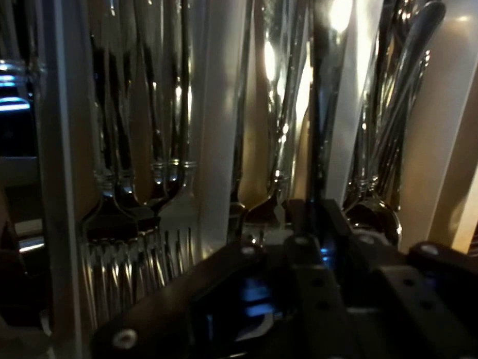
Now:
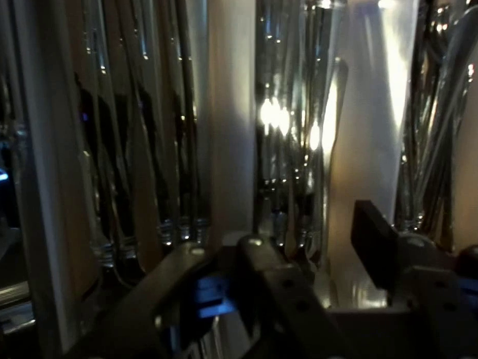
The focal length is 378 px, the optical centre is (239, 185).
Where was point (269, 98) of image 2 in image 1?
[254, 60]
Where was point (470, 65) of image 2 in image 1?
[427, 51]
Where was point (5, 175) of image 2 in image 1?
[28, 105]
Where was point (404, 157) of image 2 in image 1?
[363, 126]
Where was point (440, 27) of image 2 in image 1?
[404, 16]
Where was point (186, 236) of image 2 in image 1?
[174, 176]
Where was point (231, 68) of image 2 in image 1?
[224, 34]
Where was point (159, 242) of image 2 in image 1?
[151, 177]
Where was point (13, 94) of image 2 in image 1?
[39, 37]
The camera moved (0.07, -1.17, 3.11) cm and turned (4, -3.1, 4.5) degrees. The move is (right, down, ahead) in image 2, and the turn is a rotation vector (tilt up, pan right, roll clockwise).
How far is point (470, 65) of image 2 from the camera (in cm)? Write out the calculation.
Same point in image 1: (427, 51)
Lens distortion: small
Corrected for the turn = (427, 51) rotated by (-4, 3.1, -4.5) degrees = (438, 62)
Parallax in x = 438 - 470 = -32 px
Pixels from centre = 438 - 239 = 199 px
Depth = (focal length * move right - pixels from centre * move ahead) / parallax = (378 * 0.07 - 199 * 3.11) / (-32) = (26.46 - 618.89) / (-32) = -592.43 / (-32) = 18.5 cm
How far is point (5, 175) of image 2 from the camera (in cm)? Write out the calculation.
Same point in image 1: (28, 105)
Lens distortion: small
Corrected for the turn = (28, 105) rotated by (-4, 3.1, -4.5) degrees = (52, 149)
Parallax in x = 52 - 5 = 47 px
Pixels from centre = 52 - 239 = -187 px
Depth = (focal length * move right - pixels from centre * move ahead) / parallax = (378 * 0.07 - (-187) * 3.11) / 47 = (26.46 - (-581.57)) / 47 = 608.03 / 47 = 12.9 cm
